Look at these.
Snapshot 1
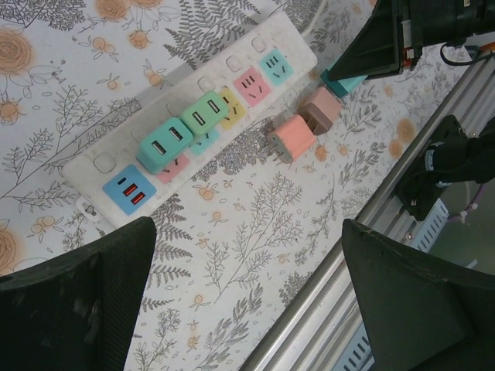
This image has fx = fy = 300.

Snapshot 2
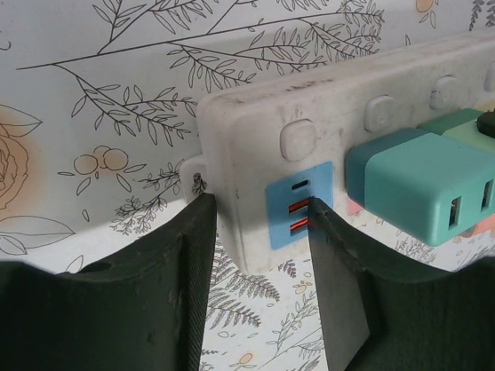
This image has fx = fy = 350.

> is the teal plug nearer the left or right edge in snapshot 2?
right
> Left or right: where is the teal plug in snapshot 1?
left
